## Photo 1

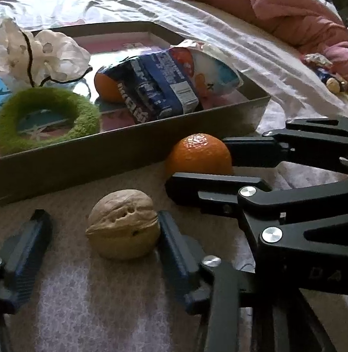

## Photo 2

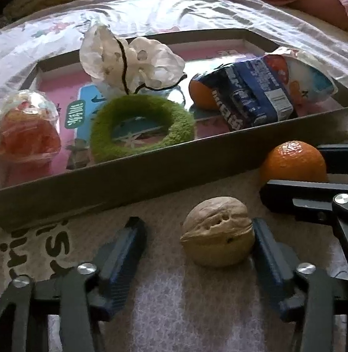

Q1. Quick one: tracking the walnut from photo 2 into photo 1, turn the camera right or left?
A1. left

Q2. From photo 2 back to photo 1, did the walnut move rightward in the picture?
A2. no

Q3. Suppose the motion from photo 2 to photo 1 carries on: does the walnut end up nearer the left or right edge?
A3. left

